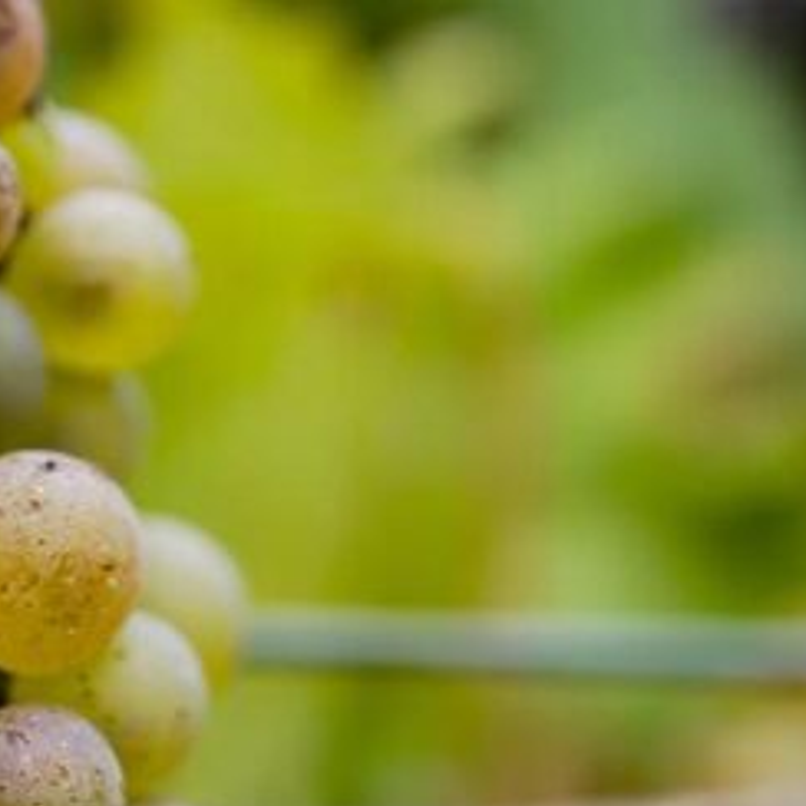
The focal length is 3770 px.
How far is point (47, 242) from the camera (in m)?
0.287
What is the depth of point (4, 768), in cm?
25.2
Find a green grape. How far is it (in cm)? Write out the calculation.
Location: (37, 563)
Endpoints: (24, 454), (51, 672)
Span in the image = √((51 − 24)² + (672 − 454)²) = 220 px
Real span ≈ 1.5 cm
Depth = focal length × real span / span in the image = 3770 × 1.5 / 220 = 25.7 cm
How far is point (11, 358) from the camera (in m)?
0.279
